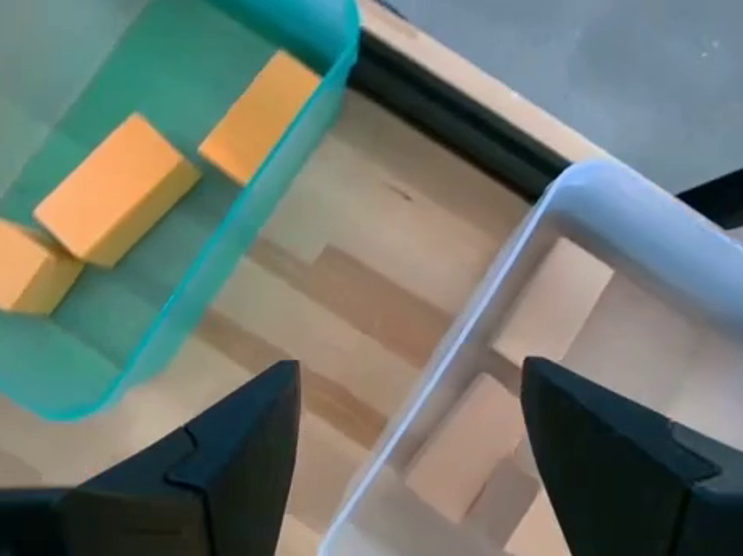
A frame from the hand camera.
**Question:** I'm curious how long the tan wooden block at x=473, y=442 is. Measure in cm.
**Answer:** 6.5 cm

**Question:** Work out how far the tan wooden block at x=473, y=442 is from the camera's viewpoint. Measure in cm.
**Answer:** 24.1 cm

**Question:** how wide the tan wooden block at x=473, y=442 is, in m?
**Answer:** 0.031 m

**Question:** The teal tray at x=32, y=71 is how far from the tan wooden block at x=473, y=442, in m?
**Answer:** 0.267 m

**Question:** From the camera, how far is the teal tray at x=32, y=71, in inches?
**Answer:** 9.4 in

